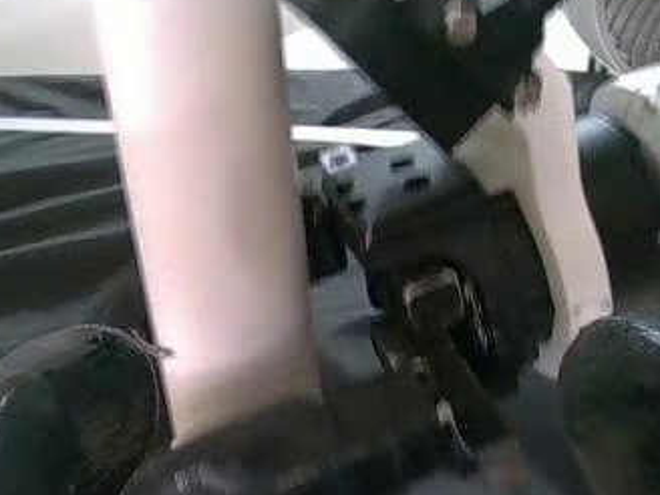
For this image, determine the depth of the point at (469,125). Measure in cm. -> 15.5
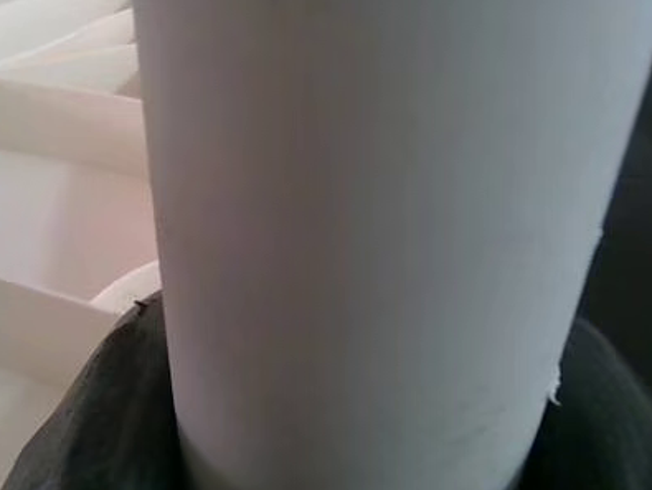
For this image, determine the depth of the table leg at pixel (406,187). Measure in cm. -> 5.0
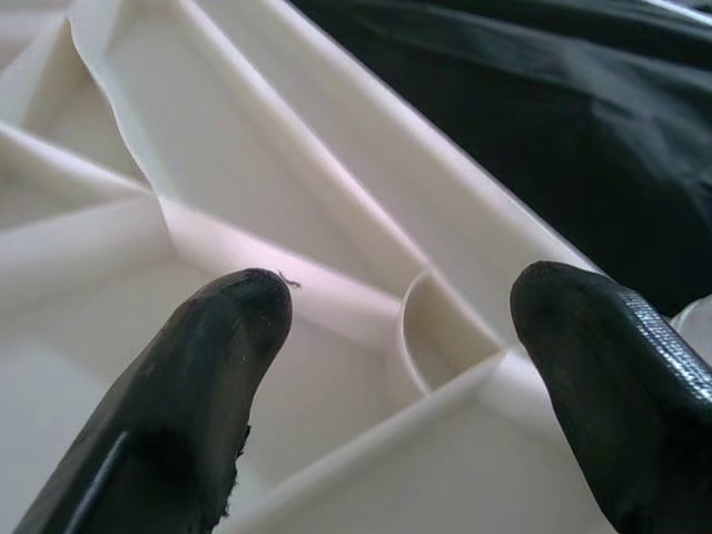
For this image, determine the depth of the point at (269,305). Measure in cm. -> 9.0
